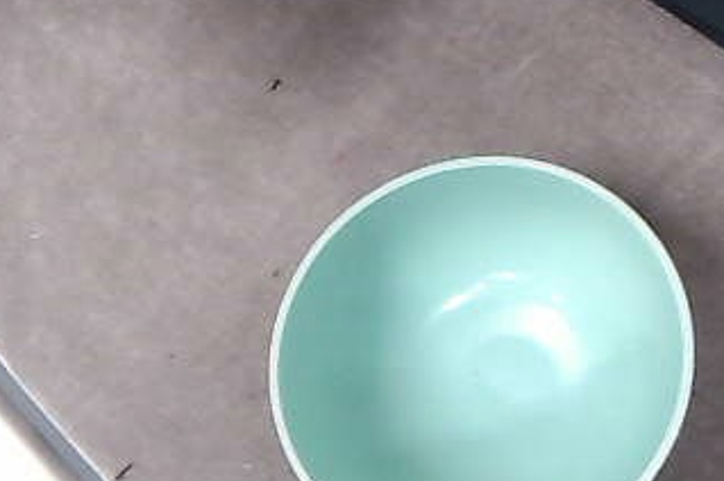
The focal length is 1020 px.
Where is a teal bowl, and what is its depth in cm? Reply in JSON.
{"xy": [482, 355], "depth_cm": 33.9}
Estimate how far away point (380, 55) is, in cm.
38.4
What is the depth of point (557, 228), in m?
0.318
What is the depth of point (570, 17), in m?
0.364
